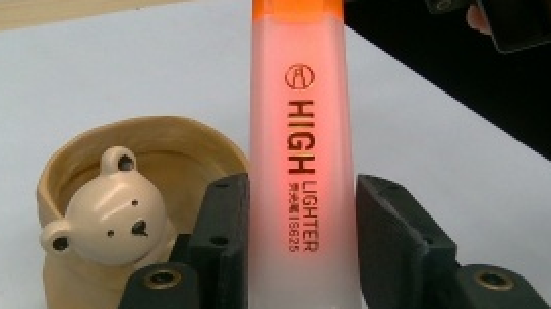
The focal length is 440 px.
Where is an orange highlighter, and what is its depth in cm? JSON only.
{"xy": [303, 275], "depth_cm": 9.4}
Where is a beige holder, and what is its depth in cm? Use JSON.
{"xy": [188, 155], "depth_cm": 19.4}
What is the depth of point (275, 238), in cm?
9.6
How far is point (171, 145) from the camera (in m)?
0.192
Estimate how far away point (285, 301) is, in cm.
9.3
